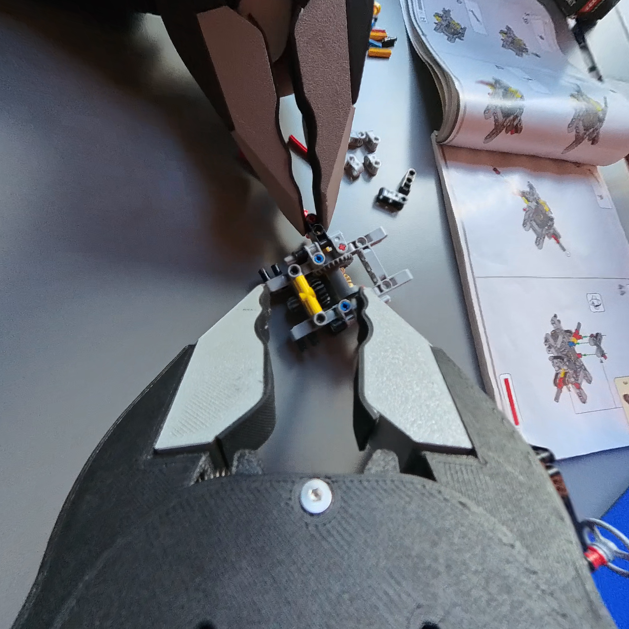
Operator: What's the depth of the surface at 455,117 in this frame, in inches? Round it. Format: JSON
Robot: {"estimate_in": 8}
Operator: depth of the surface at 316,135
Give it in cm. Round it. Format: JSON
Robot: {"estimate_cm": 14}
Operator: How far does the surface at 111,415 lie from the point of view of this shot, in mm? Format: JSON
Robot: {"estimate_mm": 137}
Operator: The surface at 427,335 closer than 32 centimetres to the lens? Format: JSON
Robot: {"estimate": true}
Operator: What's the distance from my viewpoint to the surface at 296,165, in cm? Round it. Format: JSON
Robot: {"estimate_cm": 20}
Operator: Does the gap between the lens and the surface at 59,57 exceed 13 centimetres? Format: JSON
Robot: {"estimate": true}
